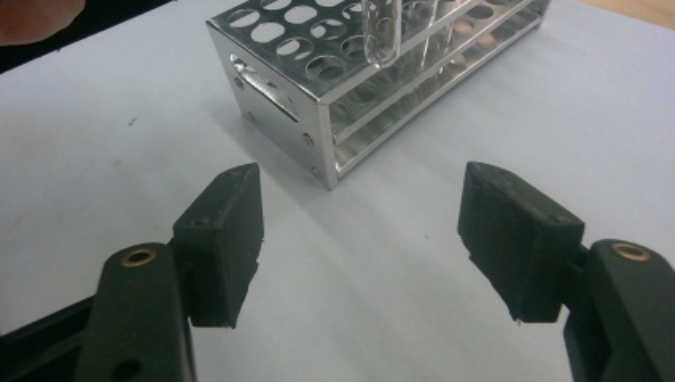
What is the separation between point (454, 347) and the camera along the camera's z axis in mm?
160

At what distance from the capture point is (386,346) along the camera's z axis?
163 millimetres

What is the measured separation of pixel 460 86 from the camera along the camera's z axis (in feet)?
0.86

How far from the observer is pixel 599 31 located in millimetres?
286

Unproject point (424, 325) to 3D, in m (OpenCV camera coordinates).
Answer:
(0.042, 0.065, 0.167)

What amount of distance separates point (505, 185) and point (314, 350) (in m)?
0.12

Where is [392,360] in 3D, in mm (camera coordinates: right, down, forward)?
(26, 78, 159)

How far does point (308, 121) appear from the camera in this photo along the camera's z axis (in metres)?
0.18

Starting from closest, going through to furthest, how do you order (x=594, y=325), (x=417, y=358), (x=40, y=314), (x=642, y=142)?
(x=594, y=325) → (x=417, y=358) → (x=40, y=314) → (x=642, y=142)

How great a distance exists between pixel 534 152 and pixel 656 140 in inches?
3.03

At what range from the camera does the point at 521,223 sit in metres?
0.08

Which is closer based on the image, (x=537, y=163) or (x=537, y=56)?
(x=537, y=163)

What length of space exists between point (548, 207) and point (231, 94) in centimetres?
25.2

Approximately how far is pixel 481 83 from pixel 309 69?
0.15 m

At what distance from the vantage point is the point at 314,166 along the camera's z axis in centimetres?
20.9

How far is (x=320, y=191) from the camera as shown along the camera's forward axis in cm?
21.6

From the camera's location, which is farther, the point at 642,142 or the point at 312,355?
the point at 642,142
